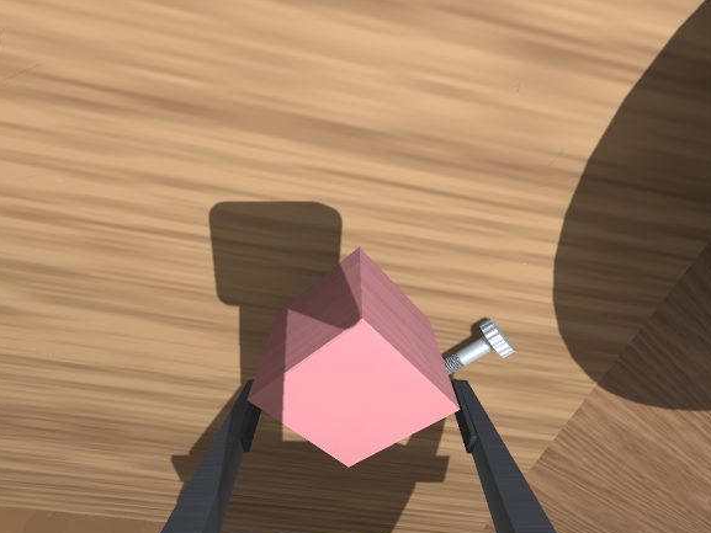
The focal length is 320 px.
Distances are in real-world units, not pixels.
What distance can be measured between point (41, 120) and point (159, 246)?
0.045m

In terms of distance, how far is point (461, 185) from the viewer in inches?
3.98

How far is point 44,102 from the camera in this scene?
0.090 metres

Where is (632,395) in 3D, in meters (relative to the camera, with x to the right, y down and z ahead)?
(0.128, 0.060, 0.149)

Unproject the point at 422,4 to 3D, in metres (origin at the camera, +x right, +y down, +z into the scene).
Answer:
(0.016, -0.064, 0.081)

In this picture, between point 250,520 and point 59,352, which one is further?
point 250,520

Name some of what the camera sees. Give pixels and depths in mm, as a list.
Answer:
- cube (353, 364): 80 mm
- bolt (481, 347): 119 mm

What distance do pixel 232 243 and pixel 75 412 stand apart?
0.126 meters

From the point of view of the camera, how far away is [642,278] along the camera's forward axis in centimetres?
11.7

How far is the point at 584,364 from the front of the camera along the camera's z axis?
13.6 centimetres

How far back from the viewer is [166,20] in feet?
0.268

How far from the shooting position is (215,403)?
0.146 m

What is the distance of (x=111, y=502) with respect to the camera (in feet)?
0.608

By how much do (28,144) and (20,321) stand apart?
0.074 metres

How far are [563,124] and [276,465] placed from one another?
7.64 inches

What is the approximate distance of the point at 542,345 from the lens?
131 millimetres

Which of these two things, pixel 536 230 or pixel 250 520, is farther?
pixel 250 520

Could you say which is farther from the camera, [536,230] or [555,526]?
[555,526]
